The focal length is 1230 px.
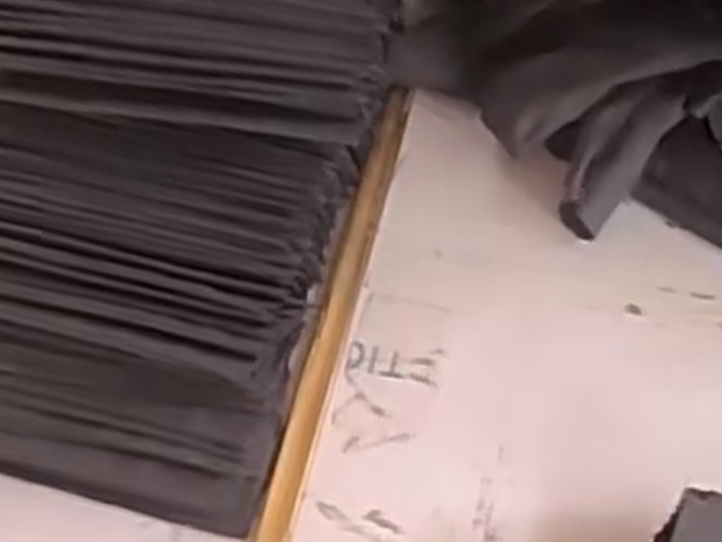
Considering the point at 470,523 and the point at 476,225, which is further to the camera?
the point at 476,225

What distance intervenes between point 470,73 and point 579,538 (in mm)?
201

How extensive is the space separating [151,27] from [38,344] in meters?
0.13

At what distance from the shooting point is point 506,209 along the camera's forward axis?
516 mm

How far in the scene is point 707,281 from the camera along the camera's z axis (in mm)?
492

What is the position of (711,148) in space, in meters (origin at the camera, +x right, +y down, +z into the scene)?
(0.147, -0.051, 0.505)

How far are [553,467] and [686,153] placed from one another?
0.14 meters

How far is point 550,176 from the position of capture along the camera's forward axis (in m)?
0.52

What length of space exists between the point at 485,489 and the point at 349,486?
0.172ft

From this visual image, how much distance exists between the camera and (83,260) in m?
0.50

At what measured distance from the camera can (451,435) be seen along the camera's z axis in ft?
1.58

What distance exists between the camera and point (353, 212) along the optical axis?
52.2 centimetres

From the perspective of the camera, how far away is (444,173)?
1.733 ft

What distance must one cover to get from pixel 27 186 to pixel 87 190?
0.96 inches

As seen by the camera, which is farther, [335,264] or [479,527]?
[335,264]

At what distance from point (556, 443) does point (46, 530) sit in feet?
0.65

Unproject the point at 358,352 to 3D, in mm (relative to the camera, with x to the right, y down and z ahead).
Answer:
(0, 33, 499)

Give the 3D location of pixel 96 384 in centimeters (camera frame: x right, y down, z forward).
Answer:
(-10.3, 4.4, 49.7)

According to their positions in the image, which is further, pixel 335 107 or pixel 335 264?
pixel 335 264

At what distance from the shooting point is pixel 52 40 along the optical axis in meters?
0.49

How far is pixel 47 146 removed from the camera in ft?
1.65
